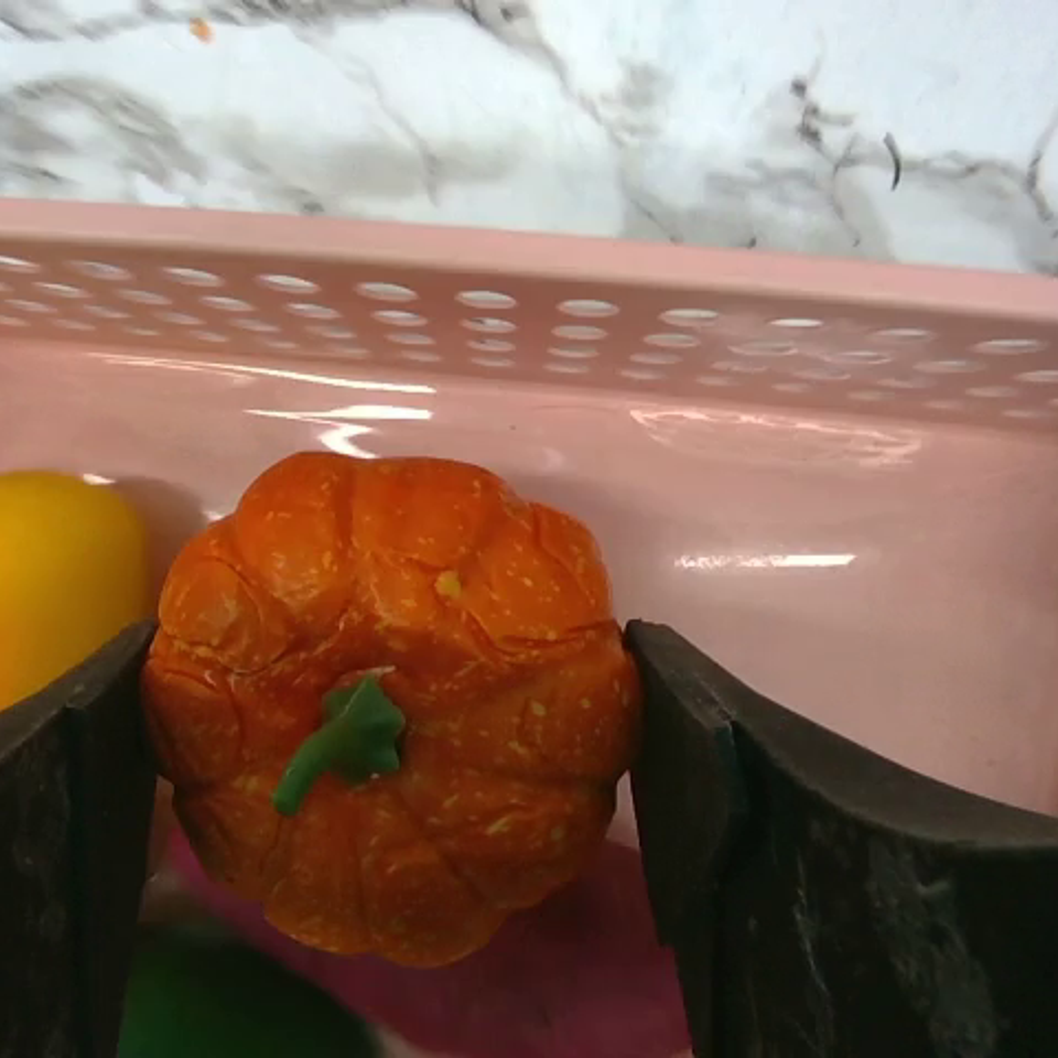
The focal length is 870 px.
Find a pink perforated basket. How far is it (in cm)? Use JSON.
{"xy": [849, 472], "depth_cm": 18.9}
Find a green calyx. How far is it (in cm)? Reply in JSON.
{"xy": [355, 743], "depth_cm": 11.1}
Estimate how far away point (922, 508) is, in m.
0.188
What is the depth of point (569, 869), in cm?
11.6
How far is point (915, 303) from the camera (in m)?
0.111
